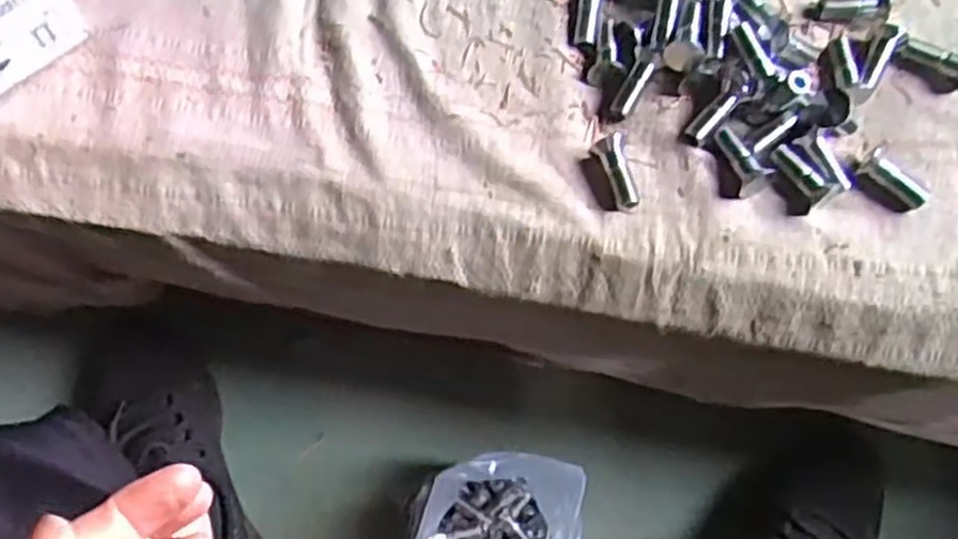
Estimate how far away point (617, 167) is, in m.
0.394
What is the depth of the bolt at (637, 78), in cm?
41.9
